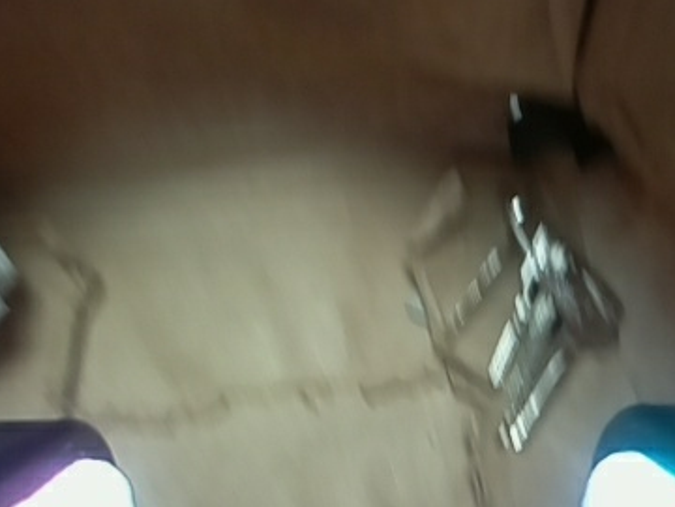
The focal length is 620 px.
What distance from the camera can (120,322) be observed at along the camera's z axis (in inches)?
6.74

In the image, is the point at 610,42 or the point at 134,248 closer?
the point at 610,42

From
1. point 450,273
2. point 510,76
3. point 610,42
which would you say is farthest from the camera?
point 450,273

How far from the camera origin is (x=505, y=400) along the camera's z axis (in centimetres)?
17.1

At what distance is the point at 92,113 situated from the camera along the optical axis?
0.18m

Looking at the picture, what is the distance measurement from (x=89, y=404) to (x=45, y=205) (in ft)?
0.21

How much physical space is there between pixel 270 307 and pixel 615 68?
0.357ft

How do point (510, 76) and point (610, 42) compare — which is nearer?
point (610, 42)

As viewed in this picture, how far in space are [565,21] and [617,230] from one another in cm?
7.8

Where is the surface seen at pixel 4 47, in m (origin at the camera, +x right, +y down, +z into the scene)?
(-0.085, -0.053, 0.154)

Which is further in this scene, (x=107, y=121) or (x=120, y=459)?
(x=107, y=121)

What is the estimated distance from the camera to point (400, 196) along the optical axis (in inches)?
7.86

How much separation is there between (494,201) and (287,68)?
7.6 cm

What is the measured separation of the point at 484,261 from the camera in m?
0.19

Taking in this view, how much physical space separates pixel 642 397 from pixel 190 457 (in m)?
0.13

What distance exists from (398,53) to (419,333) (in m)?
0.08

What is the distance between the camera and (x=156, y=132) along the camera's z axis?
0.19m

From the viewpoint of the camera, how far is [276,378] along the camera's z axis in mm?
169

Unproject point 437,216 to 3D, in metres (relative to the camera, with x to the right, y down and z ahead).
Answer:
(0.029, -0.011, 0.182)

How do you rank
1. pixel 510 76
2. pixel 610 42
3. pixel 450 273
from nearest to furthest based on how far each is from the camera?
pixel 610 42 → pixel 510 76 → pixel 450 273

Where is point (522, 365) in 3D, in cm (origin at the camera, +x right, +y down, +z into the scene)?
(5.3, 3.2, 17.6)

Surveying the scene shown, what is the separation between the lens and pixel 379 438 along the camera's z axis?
0.17 meters

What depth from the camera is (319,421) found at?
165 millimetres
